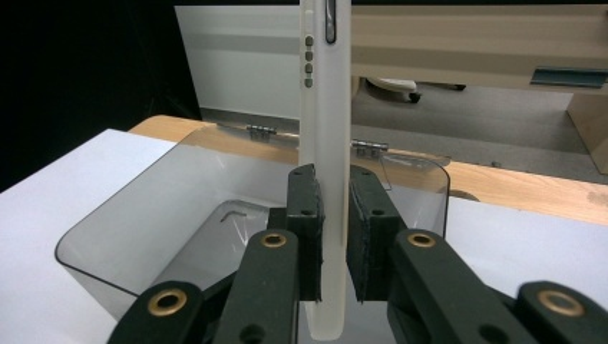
The actual distance between the point at (146, 267) and the point at (578, 59) is close to 138.8 centimeters.
In this image, the depth of the point at (178, 227) is roughly 30.4 centimeters.
The actual distance between the point at (541, 76) and the point at (455, 139) is close to 43.0 centimeters.
